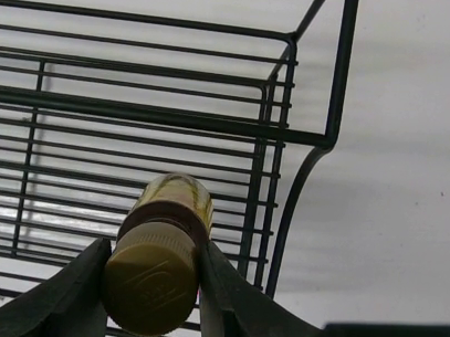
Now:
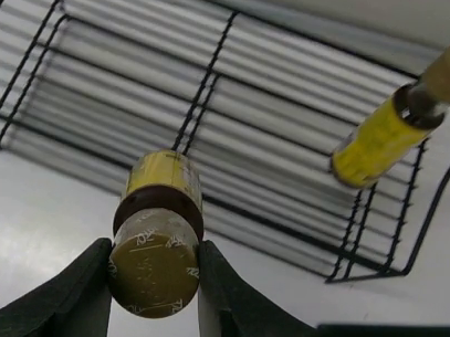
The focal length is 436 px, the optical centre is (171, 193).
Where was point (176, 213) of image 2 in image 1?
moved
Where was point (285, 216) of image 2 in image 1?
hidden
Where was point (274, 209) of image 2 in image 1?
hidden
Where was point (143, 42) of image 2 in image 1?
out of view
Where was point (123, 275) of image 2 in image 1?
on the gripper
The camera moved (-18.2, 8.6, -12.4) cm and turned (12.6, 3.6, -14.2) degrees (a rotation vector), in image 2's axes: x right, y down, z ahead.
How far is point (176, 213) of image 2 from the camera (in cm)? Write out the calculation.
Same point in image 1: it moved, so can't triangulate
Depth by eye ≈ 16.1 cm
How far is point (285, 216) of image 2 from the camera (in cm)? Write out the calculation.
Same point in image 1: hidden, so can't triangulate
Depth by eye ≈ 51.7 cm
